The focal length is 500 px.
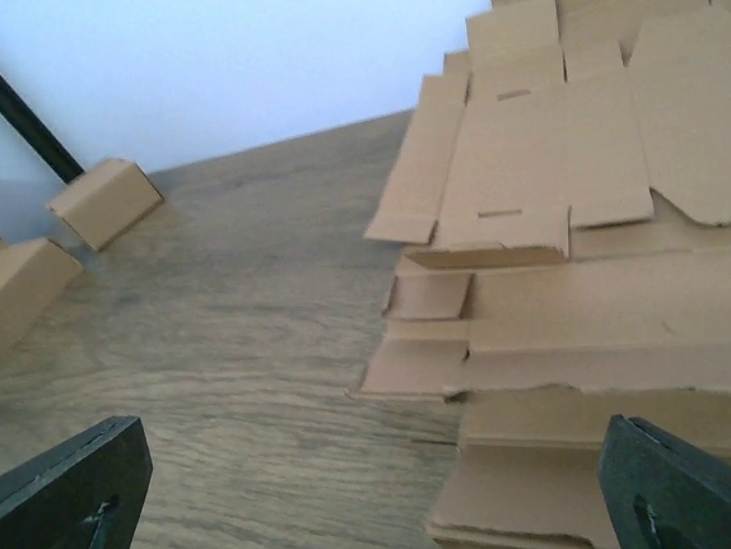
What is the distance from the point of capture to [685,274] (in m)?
0.263

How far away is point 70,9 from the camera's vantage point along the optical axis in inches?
25.04

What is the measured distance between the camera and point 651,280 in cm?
26.9

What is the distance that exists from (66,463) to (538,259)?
27.8 cm

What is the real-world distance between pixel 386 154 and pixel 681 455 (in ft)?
1.519

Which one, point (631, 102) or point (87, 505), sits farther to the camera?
point (631, 102)

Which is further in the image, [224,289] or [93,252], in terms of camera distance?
[93,252]

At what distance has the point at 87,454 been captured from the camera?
7.7 centimetres

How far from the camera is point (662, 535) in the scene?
81 millimetres

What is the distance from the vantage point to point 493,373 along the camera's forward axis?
0.822ft

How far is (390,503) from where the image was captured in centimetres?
24.8

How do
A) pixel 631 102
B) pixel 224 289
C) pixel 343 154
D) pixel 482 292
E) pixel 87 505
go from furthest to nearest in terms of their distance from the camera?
pixel 343 154
pixel 224 289
pixel 631 102
pixel 482 292
pixel 87 505

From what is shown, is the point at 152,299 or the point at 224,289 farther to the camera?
the point at 152,299

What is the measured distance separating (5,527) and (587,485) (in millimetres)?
196

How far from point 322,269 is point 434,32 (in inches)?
12.19

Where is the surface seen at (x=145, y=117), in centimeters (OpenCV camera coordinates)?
(-32.9, -23.5, 73.6)

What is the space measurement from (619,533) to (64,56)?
0.848m

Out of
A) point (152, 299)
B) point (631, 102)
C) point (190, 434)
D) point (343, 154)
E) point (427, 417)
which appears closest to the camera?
point (427, 417)

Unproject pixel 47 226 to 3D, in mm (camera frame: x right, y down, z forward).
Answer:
(-541, -83, 838)

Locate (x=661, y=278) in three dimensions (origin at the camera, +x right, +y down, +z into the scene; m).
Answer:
(0.161, 0.002, 0.268)

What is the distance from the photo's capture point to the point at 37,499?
66mm

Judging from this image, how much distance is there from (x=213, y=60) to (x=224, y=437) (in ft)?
1.652

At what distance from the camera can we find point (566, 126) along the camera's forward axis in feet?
1.302
